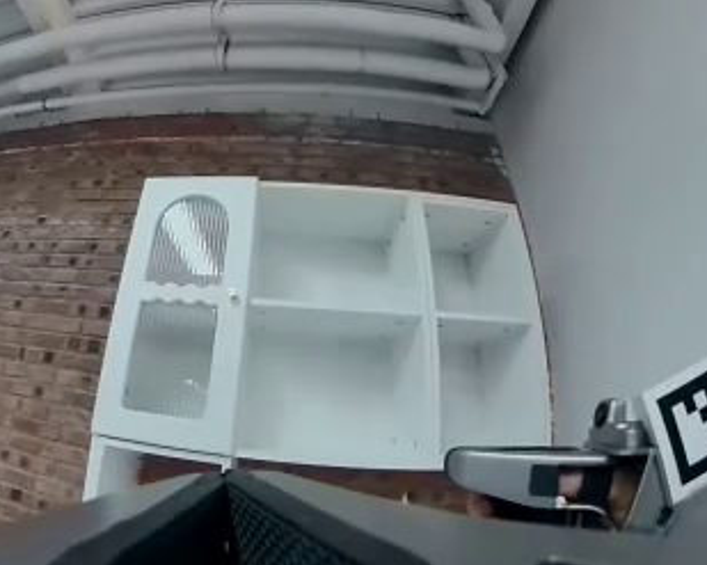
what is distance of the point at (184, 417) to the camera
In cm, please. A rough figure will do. Around 57 cm
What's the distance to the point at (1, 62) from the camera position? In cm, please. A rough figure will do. Around 71 cm
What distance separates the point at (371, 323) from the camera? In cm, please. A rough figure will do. Around 84 cm
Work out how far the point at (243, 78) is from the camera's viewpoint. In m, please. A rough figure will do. Around 1.16 m
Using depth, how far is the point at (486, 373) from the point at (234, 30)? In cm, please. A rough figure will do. Around 130 cm
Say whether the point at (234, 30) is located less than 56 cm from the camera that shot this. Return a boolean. False
